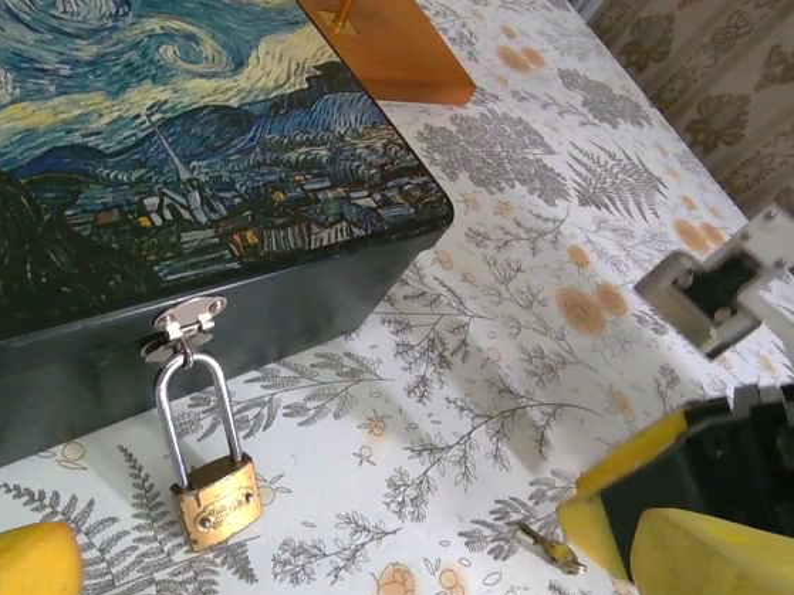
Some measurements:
Along the tool axis, the padlock at column 215, row 494 sits beyond the tool tip by 79 millimeters.
The up/down move of the end effector in its own frame that lines it up with the painted box at column 100, row 171 is 46 millimeters up.
Laterally, the painted box at column 100, row 171 lies away from the gripper tips by 75 millimeters left.
The off-center distance of the padlock at column 215, row 494 from the gripper centerline is 47 millimeters left.
In the pointing direction, the distance still to close between the jaws and the painted box at column 100, row 171 is 99 millimeters.
